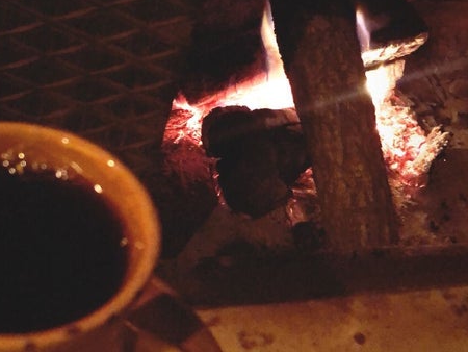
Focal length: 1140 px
How far does the surface at 301,233 lie from the point of view of this shot (cm)? Leave out the unit.
143
What distance is the charred wood piece at 255,156 from the camera at (cm)? Leave out the unit.
146
The surface at 426,190 farther than the surface at 34,174 by (cm)? Leave out the unit.
56
Could you tell me how far apart the charred wood piece at 255,156 and the burning log at 337,122 really are (cm)? Leave out the unit.
12
So is the burning log at 337,122 further from the camera than 90 centimeters, would you say?
yep
dist the surface at 301,233 to the surface at 426,190 (cm)? Leave out the unit.
21
For this image, determine the depth of the surface at 163,93. Answer in cm. Leave out the unit.
136
